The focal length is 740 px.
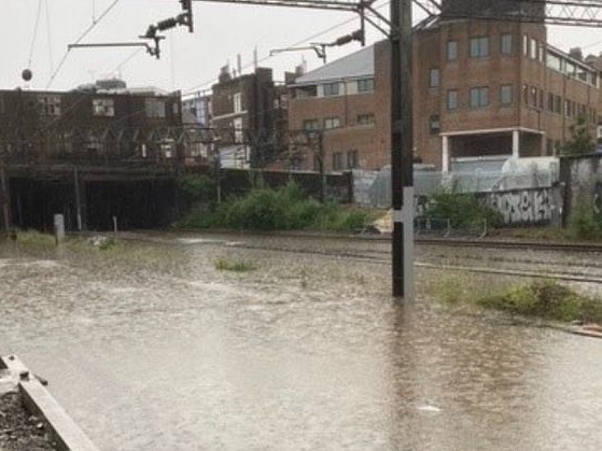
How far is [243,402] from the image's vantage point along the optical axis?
7.36m

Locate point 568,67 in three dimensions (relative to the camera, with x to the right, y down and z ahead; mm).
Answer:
(24238, -14368, 66434)

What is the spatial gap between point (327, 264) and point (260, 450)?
16.5 m

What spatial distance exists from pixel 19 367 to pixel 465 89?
52112 mm

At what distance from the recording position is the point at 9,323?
12789mm

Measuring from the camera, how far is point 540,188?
3319 centimetres

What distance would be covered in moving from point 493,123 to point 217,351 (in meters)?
49.4

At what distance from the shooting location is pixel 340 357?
9233 mm

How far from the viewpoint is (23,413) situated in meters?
6.90

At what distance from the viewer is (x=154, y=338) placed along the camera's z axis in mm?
10969

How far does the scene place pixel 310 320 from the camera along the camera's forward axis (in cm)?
1214

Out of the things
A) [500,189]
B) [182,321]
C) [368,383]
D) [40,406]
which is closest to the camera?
[40,406]

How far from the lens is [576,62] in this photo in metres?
67.8

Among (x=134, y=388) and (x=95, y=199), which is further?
(x=95, y=199)

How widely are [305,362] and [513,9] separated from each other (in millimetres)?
23302

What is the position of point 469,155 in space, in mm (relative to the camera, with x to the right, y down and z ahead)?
(13726, -5719, 59999)

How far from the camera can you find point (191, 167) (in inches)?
2268

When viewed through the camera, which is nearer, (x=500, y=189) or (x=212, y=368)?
(x=212, y=368)

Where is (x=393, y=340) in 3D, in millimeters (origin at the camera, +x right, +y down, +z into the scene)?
(1288, 1602, 10238)

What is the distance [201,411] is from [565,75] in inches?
2552

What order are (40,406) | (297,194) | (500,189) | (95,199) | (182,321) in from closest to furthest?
(40,406) → (182,321) → (500,189) → (297,194) → (95,199)

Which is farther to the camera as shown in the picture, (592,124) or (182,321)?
(592,124)

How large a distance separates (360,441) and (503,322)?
6.01 meters
